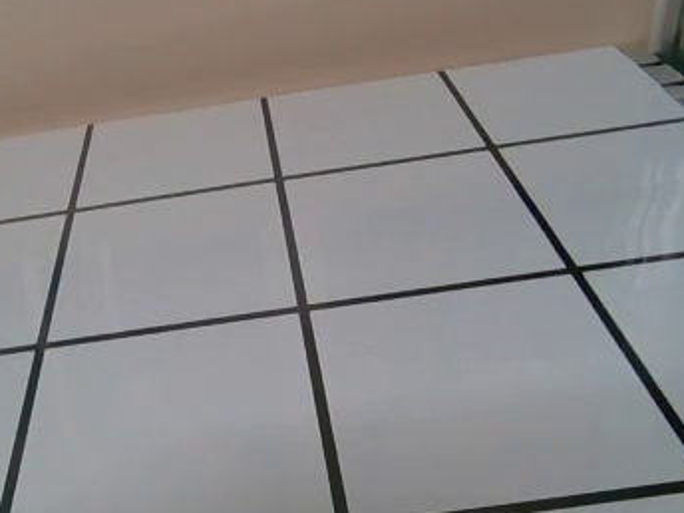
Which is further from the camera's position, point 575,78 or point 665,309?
point 575,78

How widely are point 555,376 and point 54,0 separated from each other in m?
0.341

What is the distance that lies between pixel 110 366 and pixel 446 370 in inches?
4.58

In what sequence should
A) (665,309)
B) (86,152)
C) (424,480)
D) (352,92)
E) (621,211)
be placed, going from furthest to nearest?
(352,92) → (86,152) → (621,211) → (665,309) → (424,480)

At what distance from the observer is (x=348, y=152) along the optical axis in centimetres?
39.2

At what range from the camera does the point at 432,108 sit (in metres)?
0.424

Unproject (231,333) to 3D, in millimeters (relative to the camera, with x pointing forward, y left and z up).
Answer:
(283, 40, -28)

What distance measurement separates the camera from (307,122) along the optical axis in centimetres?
42.3

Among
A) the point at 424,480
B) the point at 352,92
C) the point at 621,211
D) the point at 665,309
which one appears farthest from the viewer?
the point at 352,92

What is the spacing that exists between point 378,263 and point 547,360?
0.259 feet

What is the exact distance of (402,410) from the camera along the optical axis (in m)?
0.247

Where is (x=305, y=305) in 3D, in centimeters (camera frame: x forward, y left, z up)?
(29.4, 1.4, -1.8)

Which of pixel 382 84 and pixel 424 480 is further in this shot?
pixel 382 84

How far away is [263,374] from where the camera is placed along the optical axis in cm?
26.4

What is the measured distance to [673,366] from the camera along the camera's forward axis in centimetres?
25.7

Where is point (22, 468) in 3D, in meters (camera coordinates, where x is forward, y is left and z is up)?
(0.233, 0.100, -0.067)

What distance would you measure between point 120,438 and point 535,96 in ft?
0.938

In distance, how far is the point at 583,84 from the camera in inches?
17.05

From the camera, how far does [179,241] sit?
0.336m

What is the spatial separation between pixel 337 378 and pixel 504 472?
2.46 inches

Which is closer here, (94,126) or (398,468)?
(398,468)

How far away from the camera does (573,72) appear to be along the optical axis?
0.446 m

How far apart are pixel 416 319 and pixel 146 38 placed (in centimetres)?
26.4
